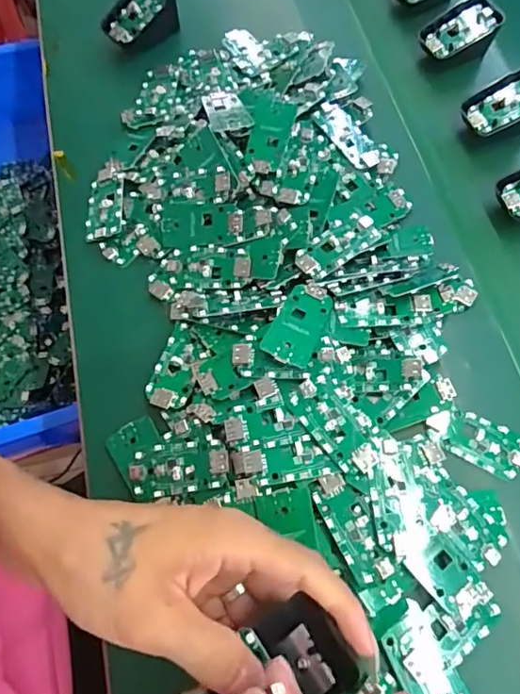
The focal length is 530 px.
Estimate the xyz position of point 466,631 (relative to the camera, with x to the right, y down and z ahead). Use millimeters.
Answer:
(118, 160, 299)

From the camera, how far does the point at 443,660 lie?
0.294 metres

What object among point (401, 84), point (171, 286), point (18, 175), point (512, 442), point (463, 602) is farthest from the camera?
point (18, 175)

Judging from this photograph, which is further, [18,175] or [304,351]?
[18,175]

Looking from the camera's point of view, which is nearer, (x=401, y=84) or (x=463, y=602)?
(x=463, y=602)

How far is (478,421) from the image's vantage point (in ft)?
1.115

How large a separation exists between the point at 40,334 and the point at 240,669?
25.19 inches

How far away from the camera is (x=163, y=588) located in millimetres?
228

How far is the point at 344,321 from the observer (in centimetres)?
35.5

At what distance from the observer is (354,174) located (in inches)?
15.80

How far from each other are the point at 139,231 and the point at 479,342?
265 millimetres

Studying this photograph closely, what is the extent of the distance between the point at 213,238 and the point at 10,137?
756 mm

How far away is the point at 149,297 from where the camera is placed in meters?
0.392

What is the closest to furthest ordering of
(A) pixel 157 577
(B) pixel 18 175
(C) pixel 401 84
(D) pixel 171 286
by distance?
(A) pixel 157 577 < (D) pixel 171 286 < (C) pixel 401 84 < (B) pixel 18 175

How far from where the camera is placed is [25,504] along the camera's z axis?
0.812 ft

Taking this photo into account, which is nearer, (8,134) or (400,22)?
(400,22)

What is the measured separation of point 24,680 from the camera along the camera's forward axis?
1.206ft

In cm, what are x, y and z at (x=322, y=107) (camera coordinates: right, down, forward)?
(5.0, -19.1, 41.1)

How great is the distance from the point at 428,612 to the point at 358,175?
301mm

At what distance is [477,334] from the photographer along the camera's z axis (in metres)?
0.364

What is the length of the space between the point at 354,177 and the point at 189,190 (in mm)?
126

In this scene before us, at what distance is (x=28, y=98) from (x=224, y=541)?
35.85 inches

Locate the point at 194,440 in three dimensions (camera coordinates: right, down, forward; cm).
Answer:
(-4.0, 5.8, 33.8)
